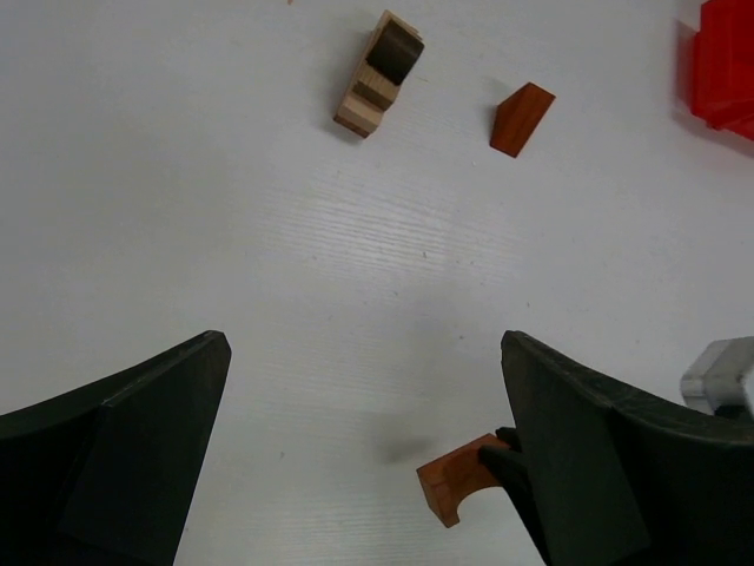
**Question:** The tower at (379, 73) and the arch block at (457, 481), which one is more close to the robot fingers?
**Answer:** the arch block

